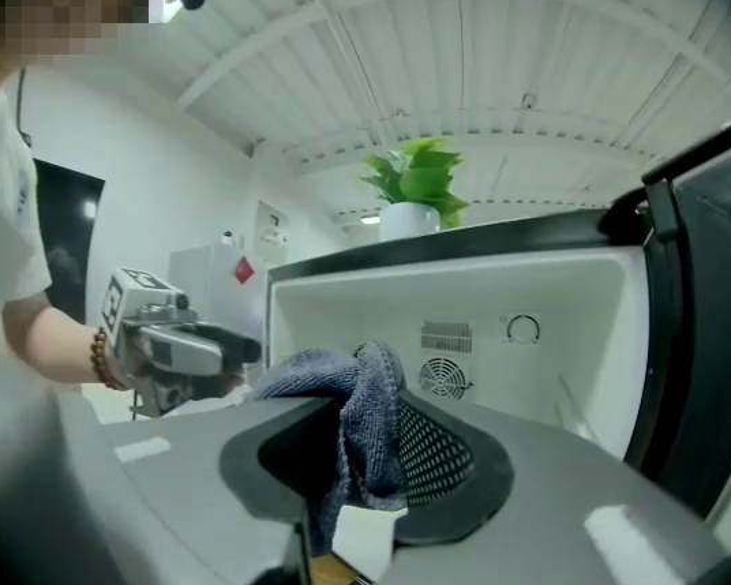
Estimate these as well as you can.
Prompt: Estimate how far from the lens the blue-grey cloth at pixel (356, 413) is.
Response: Around 8.5 cm

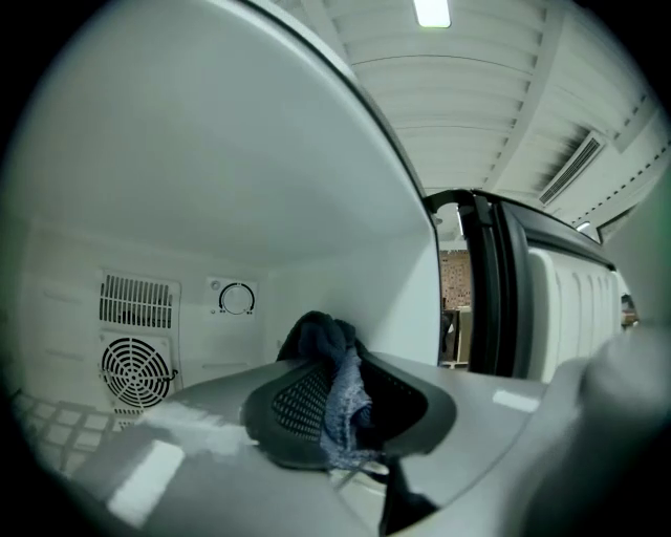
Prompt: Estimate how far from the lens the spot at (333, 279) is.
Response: Around 14.7 cm

